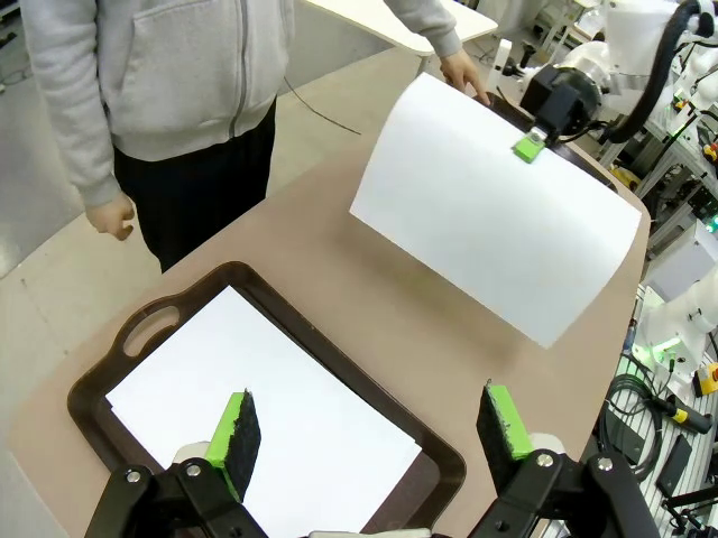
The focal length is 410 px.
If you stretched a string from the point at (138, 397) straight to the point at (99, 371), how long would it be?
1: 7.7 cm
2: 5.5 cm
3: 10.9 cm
2
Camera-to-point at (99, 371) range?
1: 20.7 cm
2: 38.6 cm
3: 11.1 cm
2
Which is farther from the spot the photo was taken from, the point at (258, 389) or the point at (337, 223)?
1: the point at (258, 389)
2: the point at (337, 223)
2
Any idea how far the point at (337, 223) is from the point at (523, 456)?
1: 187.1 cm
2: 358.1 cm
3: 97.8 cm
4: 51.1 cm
4
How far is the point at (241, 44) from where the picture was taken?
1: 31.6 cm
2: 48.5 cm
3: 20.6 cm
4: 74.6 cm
2
